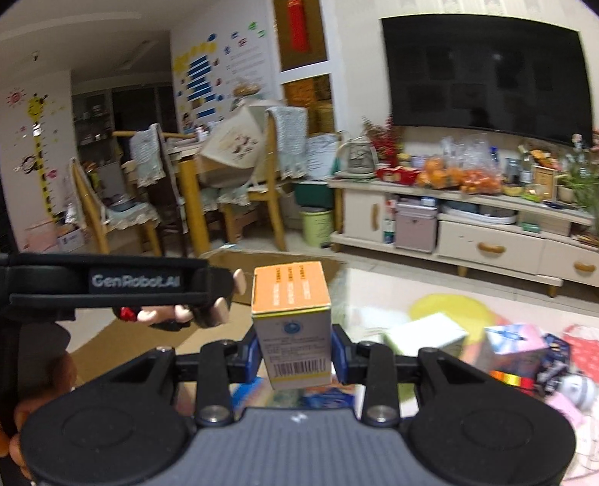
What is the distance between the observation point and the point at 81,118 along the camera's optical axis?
2.857 meters

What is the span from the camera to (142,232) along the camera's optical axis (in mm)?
2088

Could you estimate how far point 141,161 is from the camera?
1.515m

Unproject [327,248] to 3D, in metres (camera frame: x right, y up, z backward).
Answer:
(0.175, -0.035, -1.745)

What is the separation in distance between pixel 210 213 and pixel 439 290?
1719 mm

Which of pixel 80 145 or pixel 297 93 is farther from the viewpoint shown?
pixel 80 145

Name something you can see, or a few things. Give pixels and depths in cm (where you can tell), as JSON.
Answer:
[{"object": "small white ball toy", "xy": [576, 387]}, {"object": "pale green box", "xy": [426, 334], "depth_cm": 25.3}, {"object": "pink-blue gift box", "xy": [517, 341], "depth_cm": 21.2}, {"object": "small carton", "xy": [291, 321], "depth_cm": 9.7}]

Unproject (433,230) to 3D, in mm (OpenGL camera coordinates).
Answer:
(639, 66, -1250)

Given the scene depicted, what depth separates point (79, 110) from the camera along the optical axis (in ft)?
9.118

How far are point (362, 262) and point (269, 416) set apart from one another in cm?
151.4

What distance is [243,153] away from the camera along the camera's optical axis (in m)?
1.507

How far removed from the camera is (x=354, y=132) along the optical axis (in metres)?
1.651

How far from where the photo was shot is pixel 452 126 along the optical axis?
1262 mm

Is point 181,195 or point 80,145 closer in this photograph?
point 181,195

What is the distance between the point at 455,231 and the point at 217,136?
1.299m

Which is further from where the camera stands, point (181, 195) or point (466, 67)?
point (181, 195)

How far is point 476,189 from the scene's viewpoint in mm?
1070

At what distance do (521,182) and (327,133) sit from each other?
119.7cm
